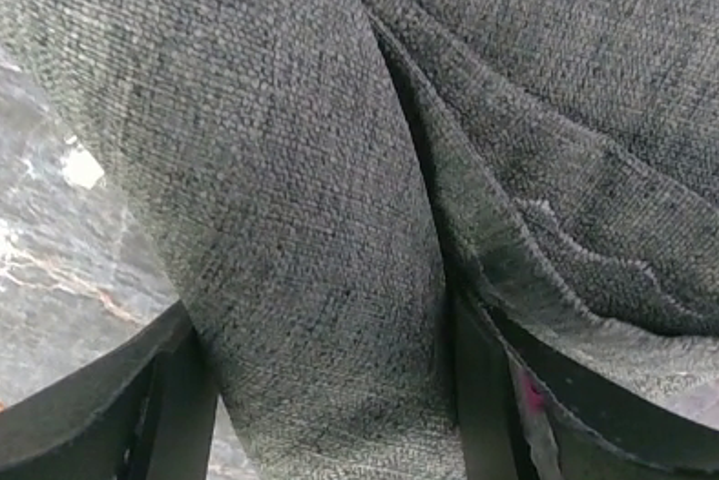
Give the along-axis distance from the fingertip plane to the cloth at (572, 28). I need it in m. Leave out the unit. 0.021
How far sideways must you move the gripper to be aligned with the cloth? I need it in m. right 0.042
